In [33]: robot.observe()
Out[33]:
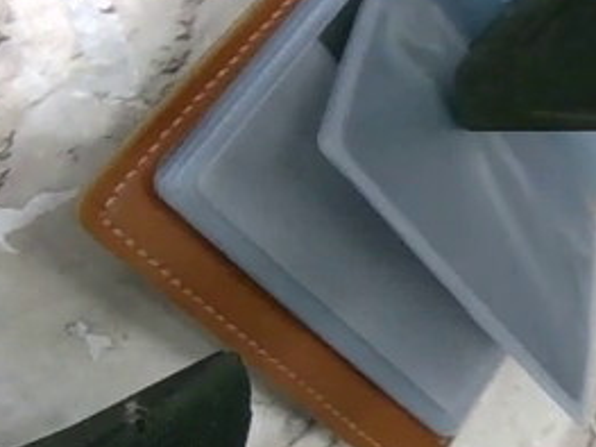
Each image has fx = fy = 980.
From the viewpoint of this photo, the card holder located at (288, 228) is 7.2 inches away.
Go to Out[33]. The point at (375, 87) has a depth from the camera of 6.7 inches.
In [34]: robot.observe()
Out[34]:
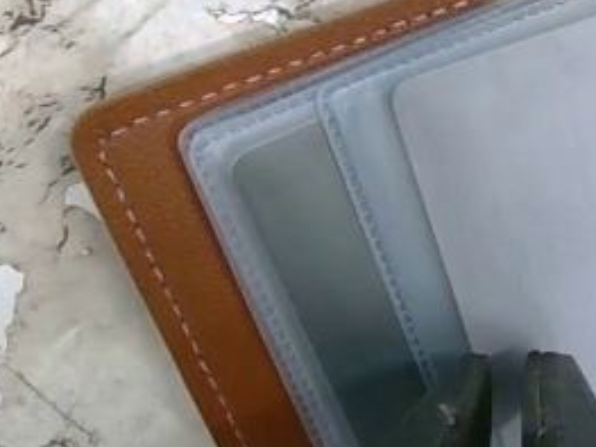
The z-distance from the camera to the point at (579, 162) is 5.5 inches.
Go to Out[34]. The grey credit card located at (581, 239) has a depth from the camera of 5.6 inches.
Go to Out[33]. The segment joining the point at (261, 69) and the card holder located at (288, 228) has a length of 1.1 inches.
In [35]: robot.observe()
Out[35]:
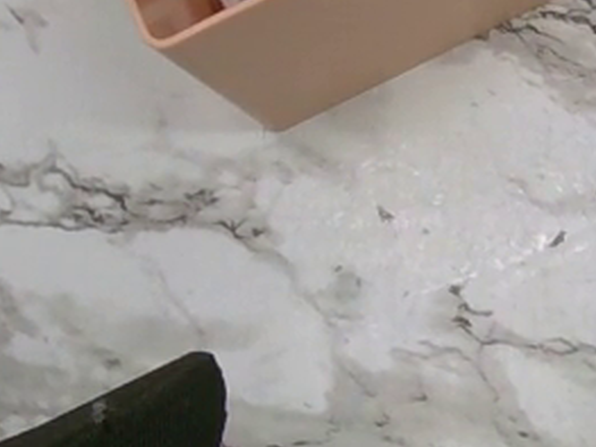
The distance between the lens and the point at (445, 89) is 12.4 inches.
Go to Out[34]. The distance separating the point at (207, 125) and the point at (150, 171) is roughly 0.4 inches.
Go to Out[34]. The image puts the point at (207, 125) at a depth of 5.4 inches.
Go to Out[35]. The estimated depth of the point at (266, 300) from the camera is 12.7 inches.
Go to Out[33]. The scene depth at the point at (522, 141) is 8.0 inches.
